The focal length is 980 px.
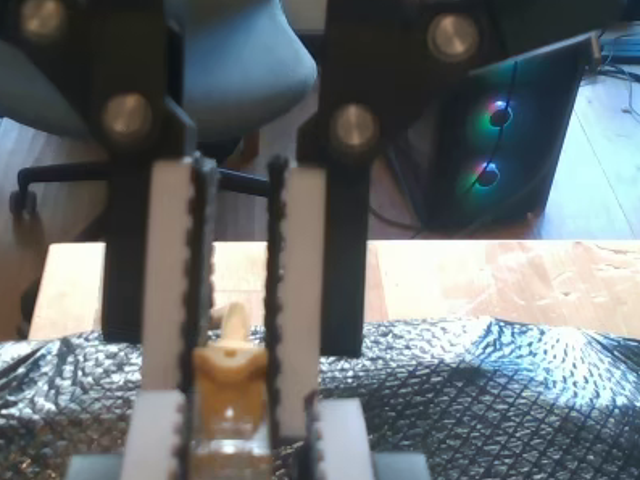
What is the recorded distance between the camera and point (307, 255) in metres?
0.140

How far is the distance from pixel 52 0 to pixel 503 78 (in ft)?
5.013

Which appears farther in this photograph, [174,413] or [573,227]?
[573,227]

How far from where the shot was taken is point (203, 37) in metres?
1.415

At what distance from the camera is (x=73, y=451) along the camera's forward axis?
1.579 feet

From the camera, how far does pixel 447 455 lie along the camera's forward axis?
1.611 feet

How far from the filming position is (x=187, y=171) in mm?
141

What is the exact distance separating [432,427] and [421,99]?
38.4 centimetres

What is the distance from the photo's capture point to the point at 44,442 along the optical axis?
484 mm

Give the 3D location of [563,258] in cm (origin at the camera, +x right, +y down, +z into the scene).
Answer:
(17.9, 1.3, 73.7)

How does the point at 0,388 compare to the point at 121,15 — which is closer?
the point at 121,15

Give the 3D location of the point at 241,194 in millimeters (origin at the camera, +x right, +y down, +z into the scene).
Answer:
(-146, -85, 1815)

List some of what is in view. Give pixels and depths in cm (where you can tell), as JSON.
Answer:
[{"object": "plug", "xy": [229, 451]}, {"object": "office chair", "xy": [232, 65], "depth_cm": 136.2}]

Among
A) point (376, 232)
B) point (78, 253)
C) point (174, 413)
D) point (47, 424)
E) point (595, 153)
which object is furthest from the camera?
point (595, 153)

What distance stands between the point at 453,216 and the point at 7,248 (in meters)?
0.798

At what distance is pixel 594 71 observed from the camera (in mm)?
2306

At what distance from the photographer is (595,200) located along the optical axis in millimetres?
1942

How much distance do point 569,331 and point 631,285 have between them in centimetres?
15.9
